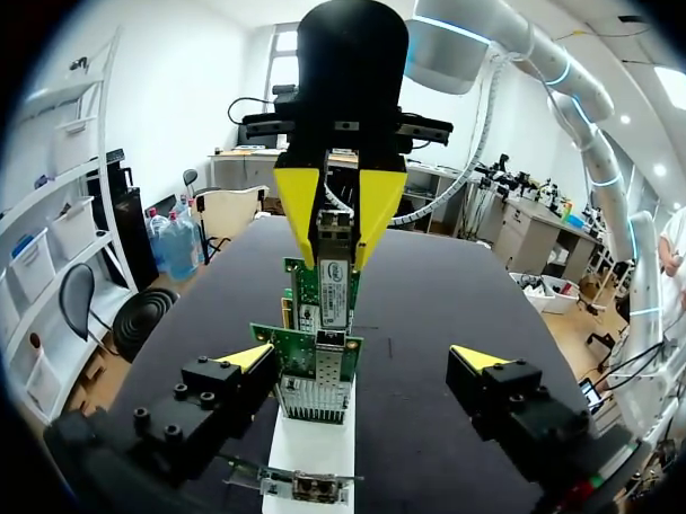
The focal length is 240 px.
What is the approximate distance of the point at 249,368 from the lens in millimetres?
89

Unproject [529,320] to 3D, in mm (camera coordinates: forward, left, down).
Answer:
(348, -365, 125)

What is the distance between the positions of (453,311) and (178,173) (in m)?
2.646

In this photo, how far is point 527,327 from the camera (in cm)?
33.3

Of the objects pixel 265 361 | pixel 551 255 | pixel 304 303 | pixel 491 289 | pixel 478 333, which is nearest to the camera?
pixel 265 361

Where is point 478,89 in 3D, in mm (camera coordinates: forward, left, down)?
(2028, -1625, -2106)

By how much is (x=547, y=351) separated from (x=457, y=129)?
289.9 cm

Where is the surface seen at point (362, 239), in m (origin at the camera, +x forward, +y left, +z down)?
(0.125, -0.010, -0.009)

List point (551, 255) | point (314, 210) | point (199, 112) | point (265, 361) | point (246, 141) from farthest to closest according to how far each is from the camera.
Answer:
point (246, 141), point (199, 112), point (551, 255), point (314, 210), point (265, 361)

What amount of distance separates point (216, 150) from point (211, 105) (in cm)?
58.6

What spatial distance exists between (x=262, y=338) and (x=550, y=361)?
0.435 m

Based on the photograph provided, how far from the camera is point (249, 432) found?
0.587ft

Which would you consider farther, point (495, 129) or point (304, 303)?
point (495, 129)

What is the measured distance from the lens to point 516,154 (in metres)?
2.174

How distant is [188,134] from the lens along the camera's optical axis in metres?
1.879

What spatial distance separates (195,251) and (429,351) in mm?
1784

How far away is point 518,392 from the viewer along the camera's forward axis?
0.185 ft

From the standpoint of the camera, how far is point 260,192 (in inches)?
52.60

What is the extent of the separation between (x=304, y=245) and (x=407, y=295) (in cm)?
31.2

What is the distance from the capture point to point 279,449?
16.4cm

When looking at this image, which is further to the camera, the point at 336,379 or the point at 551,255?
the point at 551,255

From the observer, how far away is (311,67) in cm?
12.1
